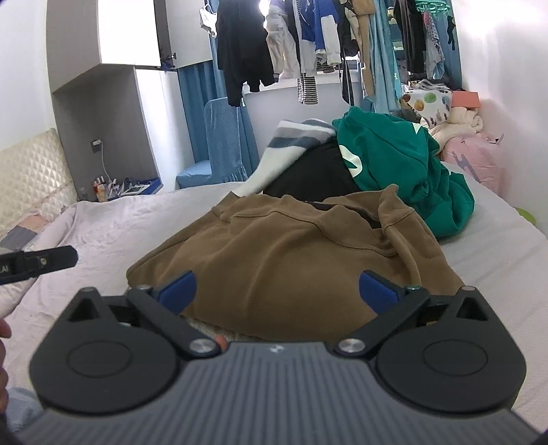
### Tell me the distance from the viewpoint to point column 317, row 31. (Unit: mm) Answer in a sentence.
The range from the camera to point column 317, row 31 is 1039 mm.

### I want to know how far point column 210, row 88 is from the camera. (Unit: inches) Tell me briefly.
The depth of point column 210, row 88 is 81.0 in.

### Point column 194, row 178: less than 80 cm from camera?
No

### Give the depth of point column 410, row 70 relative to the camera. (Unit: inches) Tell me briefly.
Point column 410, row 70 is at a depth of 48.9 in.

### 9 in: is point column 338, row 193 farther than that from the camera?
Yes

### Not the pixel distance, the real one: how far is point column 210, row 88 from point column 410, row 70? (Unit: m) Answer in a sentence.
In the real scene, point column 210, row 88 and point column 410, row 70 are separated by 1.681 m, point to point.

